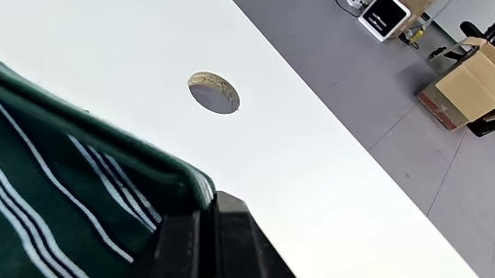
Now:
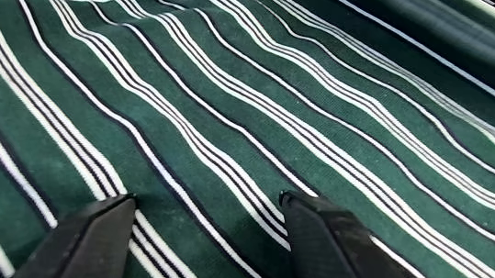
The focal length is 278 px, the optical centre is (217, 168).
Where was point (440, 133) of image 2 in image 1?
moved
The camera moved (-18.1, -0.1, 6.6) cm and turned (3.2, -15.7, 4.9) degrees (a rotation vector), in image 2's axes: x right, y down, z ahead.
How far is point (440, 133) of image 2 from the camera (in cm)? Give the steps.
Match in image 1: it moved, so can't triangulate
Estimated depth ≈ 14.5 cm
